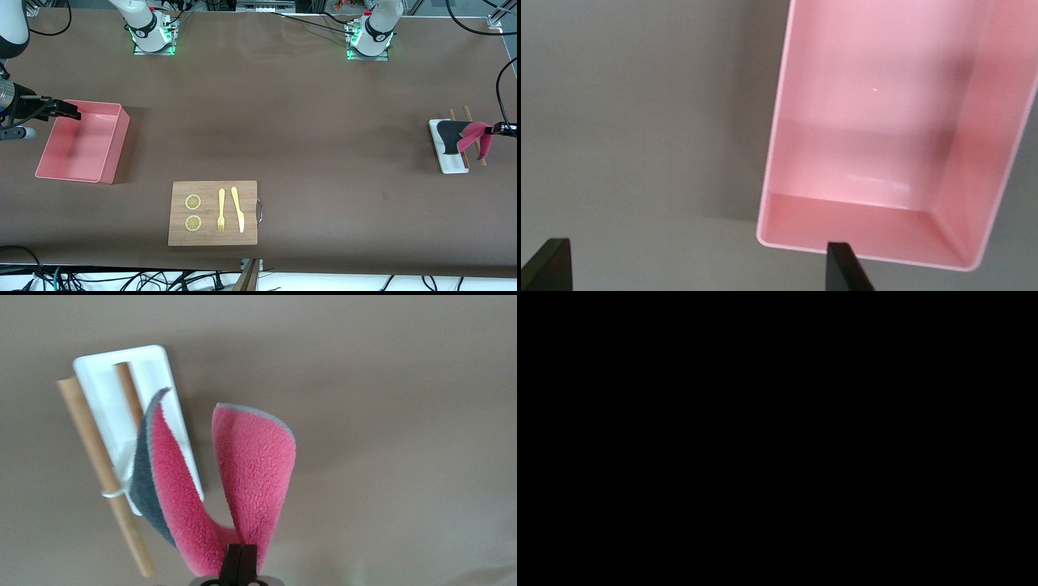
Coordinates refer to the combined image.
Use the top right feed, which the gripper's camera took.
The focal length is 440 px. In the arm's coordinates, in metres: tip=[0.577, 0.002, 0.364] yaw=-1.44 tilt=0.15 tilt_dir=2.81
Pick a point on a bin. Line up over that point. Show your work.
Bin: pixel (1026, 101)
Spot straight below the gripper: (740, 63)
Offset right in the image: about 0.279 m
Offset up in the image: about -0.019 m
Image right, in the arm's axes = (cos(yaw), sin(yaw)) = (cos(-1.44), sin(-1.44)) = (0.130, -0.991)
Image up, in the arm's axes = (-sin(yaw), cos(yaw)) = (0.991, 0.130)
Move = offset right * image right + offset up * image up = 0.279 * (0.130, -0.991) + (-0.019) * (0.991, 0.130) = (0.017, -0.279) m
Goal = tip + move = (0.577, 0.002) + (0.017, -0.279) = (0.594, -0.277) m
Distance to move = sqrt(0.017^2 + (-0.279)^2) = 0.280 m
Lined up already (within 0.02 m)? 0.280 >= 0.02, so no
